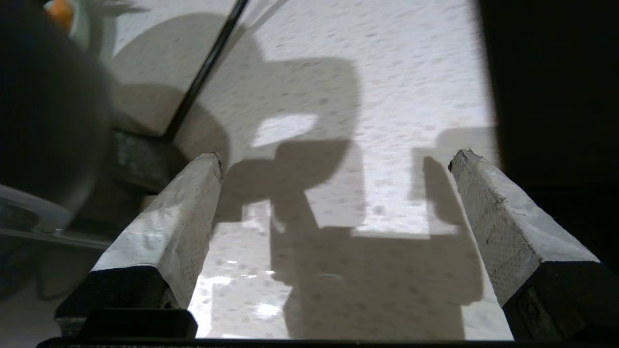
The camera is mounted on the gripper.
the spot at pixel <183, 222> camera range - 3.4 inches
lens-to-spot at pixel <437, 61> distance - 6.8 inches
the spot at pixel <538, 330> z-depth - 2.8 inches
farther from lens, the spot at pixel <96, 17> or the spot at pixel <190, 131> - the spot at pixel <96, 17>
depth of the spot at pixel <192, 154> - 7.8 inches
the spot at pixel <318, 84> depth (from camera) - 7.5 inches
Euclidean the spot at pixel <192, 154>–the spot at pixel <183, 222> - 4.8 inches
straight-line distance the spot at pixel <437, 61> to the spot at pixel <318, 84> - 2.7 inches
